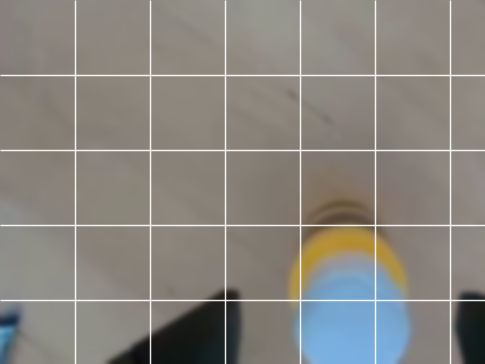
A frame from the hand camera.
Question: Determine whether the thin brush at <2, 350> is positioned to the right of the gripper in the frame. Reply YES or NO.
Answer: NO

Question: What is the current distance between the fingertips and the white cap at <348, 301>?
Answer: 0.004 m

